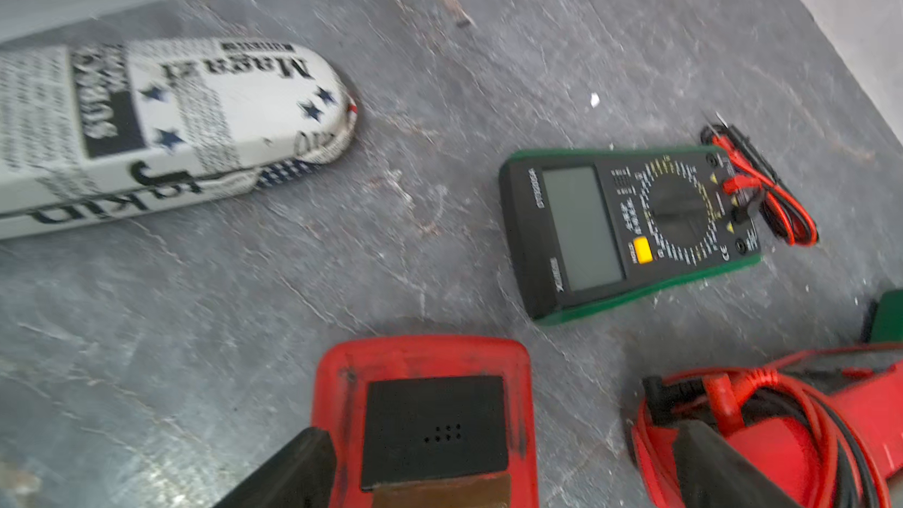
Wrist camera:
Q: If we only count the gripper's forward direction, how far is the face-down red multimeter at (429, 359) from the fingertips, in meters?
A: 0.05 m.
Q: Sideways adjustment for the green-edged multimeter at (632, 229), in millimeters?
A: 72 mm to the right.
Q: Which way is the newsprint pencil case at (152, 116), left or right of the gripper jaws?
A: Left.
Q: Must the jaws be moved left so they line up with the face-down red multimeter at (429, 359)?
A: Yes.
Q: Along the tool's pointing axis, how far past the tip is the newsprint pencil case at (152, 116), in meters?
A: 0.07 m.
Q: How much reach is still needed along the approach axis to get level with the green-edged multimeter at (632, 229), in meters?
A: 0.12 m.
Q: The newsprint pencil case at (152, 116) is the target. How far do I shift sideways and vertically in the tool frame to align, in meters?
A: 0.13 m to the left, 0.07 m up.
